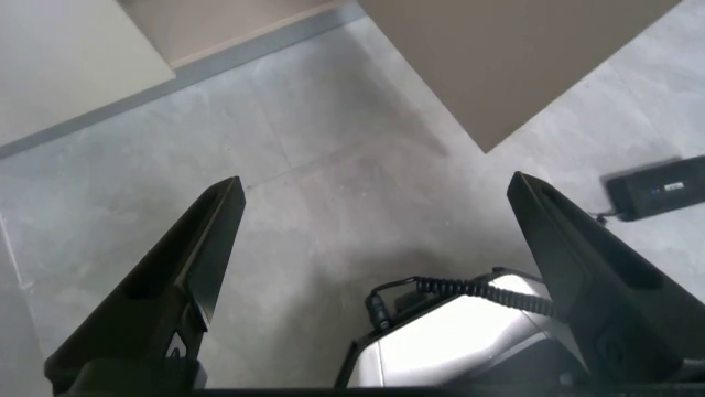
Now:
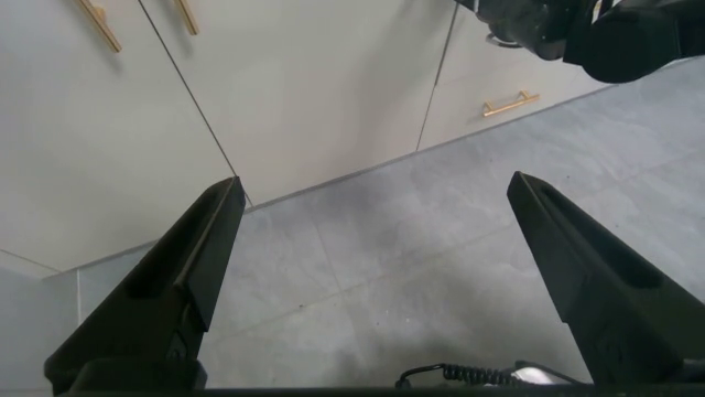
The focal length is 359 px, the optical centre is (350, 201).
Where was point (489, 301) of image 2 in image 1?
[449, 172]
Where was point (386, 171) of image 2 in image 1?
[337, 34]
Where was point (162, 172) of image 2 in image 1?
[31, 19]
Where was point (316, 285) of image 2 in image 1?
[264, 164]
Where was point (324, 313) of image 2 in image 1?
[275, 194]
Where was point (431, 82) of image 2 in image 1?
out of view
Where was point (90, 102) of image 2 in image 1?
out of view
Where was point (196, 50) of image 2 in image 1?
out of view
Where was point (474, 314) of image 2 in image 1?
[433, 186]
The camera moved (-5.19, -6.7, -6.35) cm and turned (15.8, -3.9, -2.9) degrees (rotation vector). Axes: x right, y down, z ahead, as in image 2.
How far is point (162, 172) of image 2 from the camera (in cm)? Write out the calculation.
In image 1: (31, 19)
Lens distortion: small
Without the rotation = (31, 19) rotated by (-15.8, 3.9, 2.9) degrees = (104, 124)
Shift in x = 104 - 162 = -58 px
Pixels from centre = 104 - 350 = -246 px
Depth = (focal length × move right - pixels from centre × move ahead) / shift = (359 × (-5.19) - (-246) × (-6.35)) / (-58) = (-1863.21 - 1562.1) / (-58) = -3425.31 / (-58) = 59.1 cm
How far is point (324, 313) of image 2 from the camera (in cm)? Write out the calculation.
In image 1: (275, 194)
Lens distortion: small
Without the rotation = (275, 194) rotated by (-15.8, 3.9, 2.9) degrees = (296, 291)
Shift in x = 296 - 324 = -28 px
Pixels from centre = 296 - 350 = -54 px
Depth = (focal length × move right - pixels from centre × move ahead) / shift = (359 × (-5.19) - (-54) × (-6.35)) / (-28) = (-1863.21 - 342.9) / (-28) = -2206.11 / (-28) = 78.8 cm
